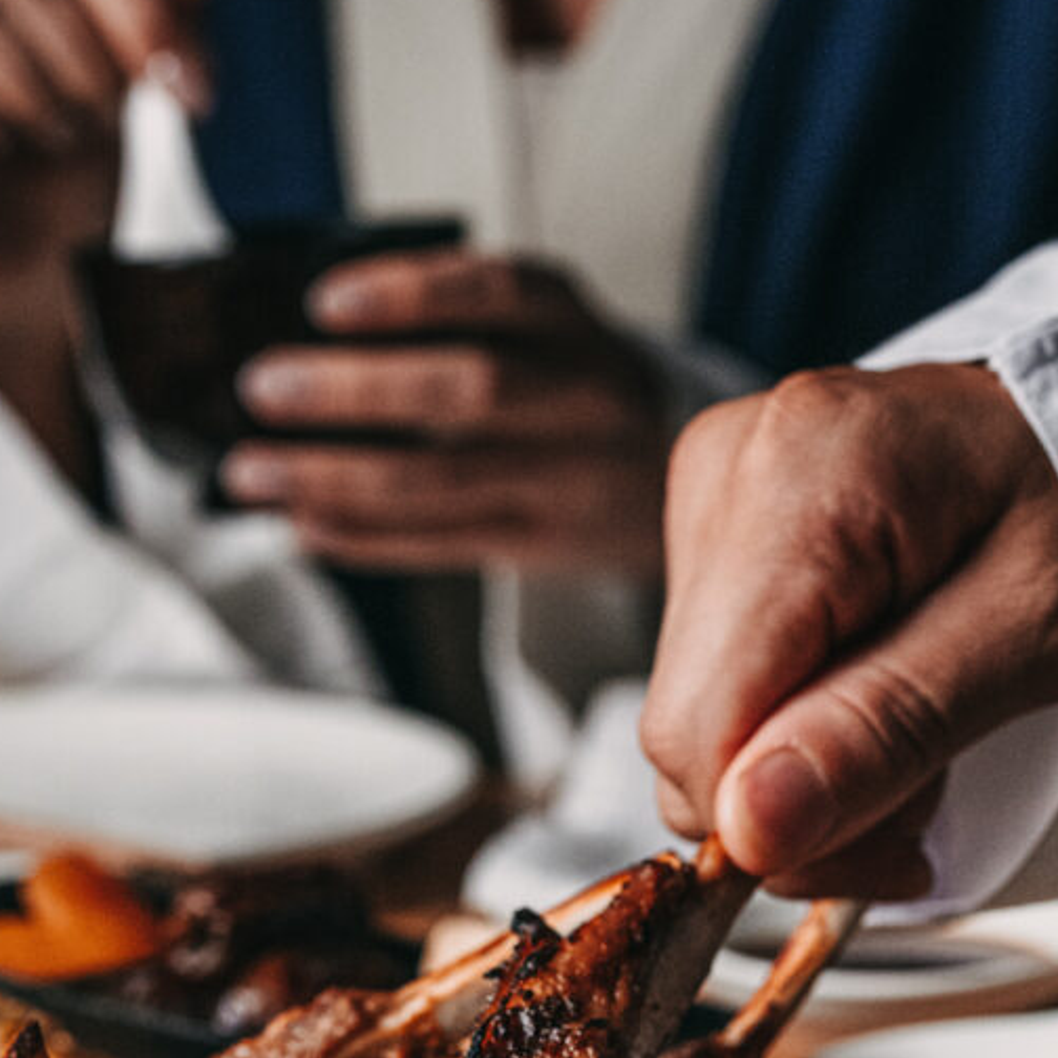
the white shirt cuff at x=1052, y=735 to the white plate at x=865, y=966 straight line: 0.18 meters
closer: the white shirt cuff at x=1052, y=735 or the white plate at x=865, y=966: the white shirt cuff
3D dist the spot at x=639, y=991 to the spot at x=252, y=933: 0.28 meters
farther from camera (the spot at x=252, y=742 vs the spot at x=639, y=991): the spot at x=252, y=742
